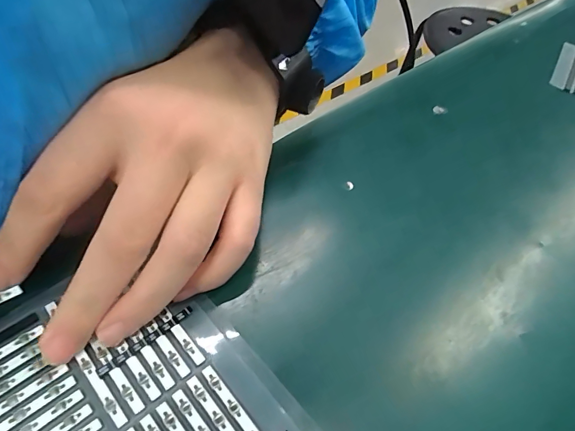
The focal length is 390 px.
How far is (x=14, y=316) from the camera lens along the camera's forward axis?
0.524 ft

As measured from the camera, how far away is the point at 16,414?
0.448 feet

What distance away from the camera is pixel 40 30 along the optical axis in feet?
0.429

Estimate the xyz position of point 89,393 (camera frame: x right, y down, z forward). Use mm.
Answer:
(-72, 66, 142)

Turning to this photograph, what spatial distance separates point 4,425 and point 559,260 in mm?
247

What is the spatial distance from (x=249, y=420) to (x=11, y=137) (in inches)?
5.02

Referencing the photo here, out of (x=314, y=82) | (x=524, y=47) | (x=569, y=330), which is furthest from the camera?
(x=524, y=47)

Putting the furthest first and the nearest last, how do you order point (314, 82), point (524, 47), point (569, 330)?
point (524, 47), point (314, 82), point (569, 330)

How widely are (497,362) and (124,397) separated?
0.489 ft

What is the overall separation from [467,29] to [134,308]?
3.657 feet

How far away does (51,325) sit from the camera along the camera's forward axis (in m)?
0.141

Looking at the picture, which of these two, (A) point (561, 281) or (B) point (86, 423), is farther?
(A) point (561, 281)

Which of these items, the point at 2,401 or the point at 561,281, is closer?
the point at 2,401

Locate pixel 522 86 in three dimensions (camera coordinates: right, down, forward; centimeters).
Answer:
(17.3, -9.4, 28.1)

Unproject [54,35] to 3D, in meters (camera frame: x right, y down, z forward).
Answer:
(-0.075, -0.058, 0.134)

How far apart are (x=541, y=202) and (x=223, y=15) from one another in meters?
0.199

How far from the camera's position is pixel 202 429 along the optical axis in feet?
0.443

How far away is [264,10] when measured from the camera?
178 millimetres

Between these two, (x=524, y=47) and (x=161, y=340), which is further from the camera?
(x=524, y=47)

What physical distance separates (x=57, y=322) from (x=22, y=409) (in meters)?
0.032

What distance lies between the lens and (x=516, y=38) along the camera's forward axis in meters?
0.316

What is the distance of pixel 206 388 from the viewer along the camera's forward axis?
143 millimetres

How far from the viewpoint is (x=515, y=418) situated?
140 mm
